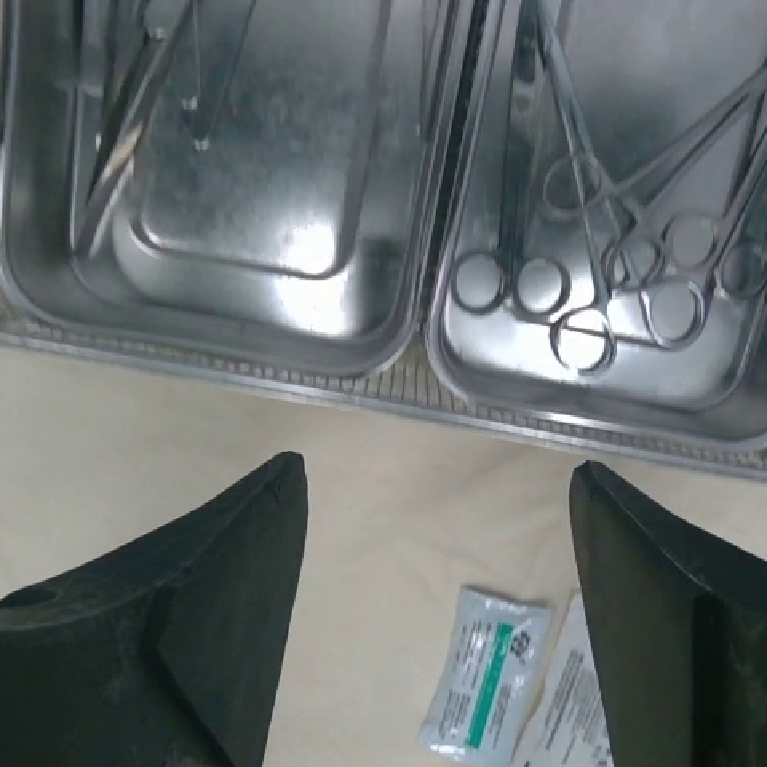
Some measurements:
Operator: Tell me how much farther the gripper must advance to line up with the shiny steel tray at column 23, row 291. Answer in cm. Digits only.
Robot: 10.9
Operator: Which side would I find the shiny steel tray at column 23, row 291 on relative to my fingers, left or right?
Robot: left
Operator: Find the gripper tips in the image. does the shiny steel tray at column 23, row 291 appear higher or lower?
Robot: higher
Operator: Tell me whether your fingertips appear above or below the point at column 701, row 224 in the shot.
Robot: below
